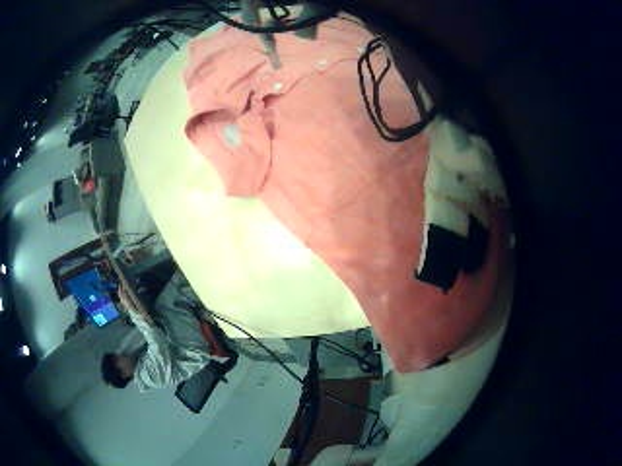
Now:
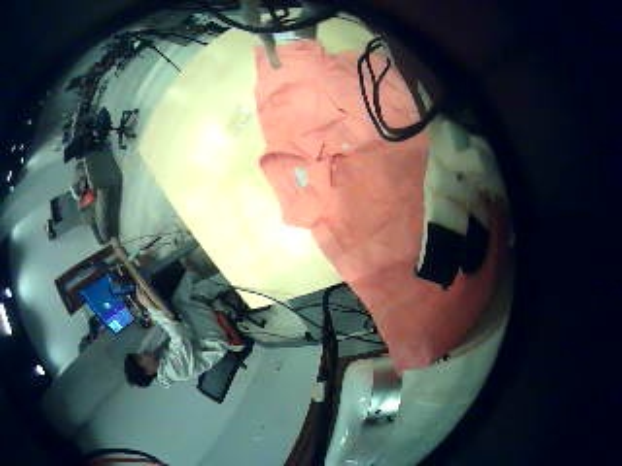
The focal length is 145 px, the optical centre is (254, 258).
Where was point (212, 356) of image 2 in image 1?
[192, 366]
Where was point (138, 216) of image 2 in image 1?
[137, 209]
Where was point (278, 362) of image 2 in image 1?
[264, 377]
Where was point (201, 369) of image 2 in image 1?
[179, 378]
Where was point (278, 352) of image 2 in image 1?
[265, 366]
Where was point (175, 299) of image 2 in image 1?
[158, 304]
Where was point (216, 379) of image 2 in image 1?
[196, 389]
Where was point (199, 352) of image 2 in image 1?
[178, 361]
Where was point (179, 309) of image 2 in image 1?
[161, 314]
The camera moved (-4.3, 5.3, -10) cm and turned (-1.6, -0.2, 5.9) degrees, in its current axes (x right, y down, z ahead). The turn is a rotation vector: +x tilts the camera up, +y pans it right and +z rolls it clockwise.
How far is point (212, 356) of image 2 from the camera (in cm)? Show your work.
In image 1: (192, 366)
Lens distortion: too large to triangulate
Depth ~ 100.7 cm
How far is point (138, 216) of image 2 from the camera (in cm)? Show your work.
In image 1: (137, 209)
Lens distortion: too large to triangulate
Depth ~ 194.4 cm
